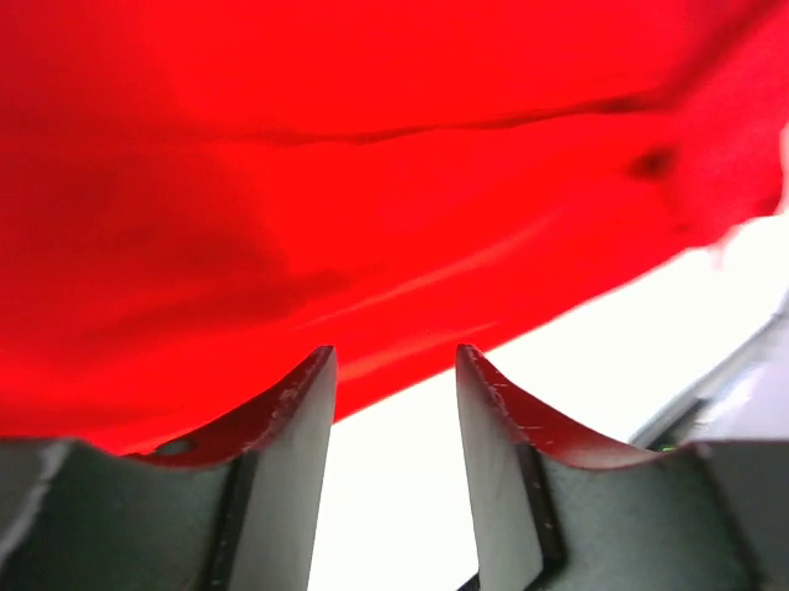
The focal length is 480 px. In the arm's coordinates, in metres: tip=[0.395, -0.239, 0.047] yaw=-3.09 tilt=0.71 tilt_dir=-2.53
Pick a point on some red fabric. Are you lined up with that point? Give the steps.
Red fabric: at (244, 185)
Going straight down, the gripper lands at: (342, 314)
Gap right in the image ≈ -0.027 m
Gap up in the image ≈ 0.052 m
Image right, in the arm's axes = (cos(yaw), sin(yaw)) = (cos(-3.09), sin(-3.09)) = (-0.999, -0.052)
Image up, in the arm's axes = (-sin(yaw), cos(yaw)) = (0.052, -0.999)
Move = gap right × image right + gap up × image up = -0.027 × (-0.999, -0.052) + 0.052 × (0.052, -0.999) = (0.030, -0.051) m
Target = tip + move = (0.395, -0.239) + (0.030, -0.051) = (0.425, -0.290) m
Length of the move = √(0.030² + (-0.051)²) = 0.059 m
Lined up (within 0.02 m)? 0.059 ≥ 0.02, so no
